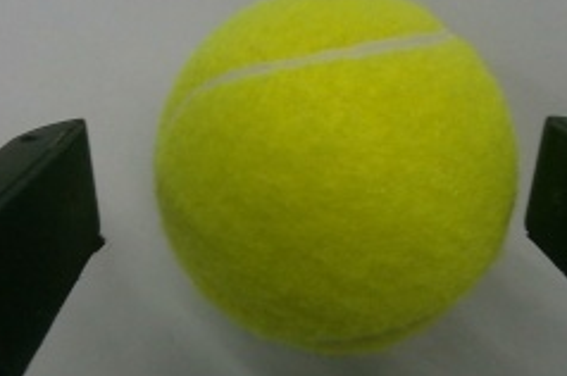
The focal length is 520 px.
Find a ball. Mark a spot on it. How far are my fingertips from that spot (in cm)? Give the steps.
Where the fingertips would meet: pixel (316, 184), depth ≈ 11.2 cm
Ball: pixel (339, 165), depth ≈ 7.1 cm
Ahead = object depth - fingertip depth = 7.1 - 11.2 = -4.1 cm
Right of the fingertips ≈ 0.0 cm
Down from the fingertips ≈ -0.5 cm
Straight-line distance = √(ahead² + right² + down²) = √((-4.1)² + 0.0² + (-0.5)²) = 4.1 cm
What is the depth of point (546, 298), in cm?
12.3
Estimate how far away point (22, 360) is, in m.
0.071
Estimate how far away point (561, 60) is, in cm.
14.2
